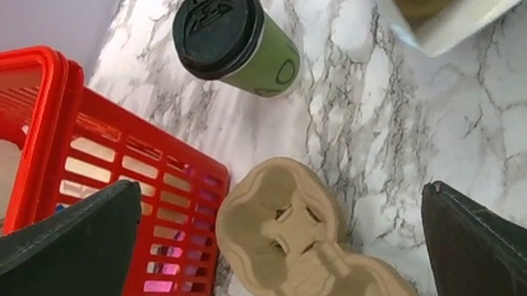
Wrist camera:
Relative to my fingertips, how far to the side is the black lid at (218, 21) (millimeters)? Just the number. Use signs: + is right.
-64
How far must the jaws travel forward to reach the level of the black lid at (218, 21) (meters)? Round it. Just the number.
0.27
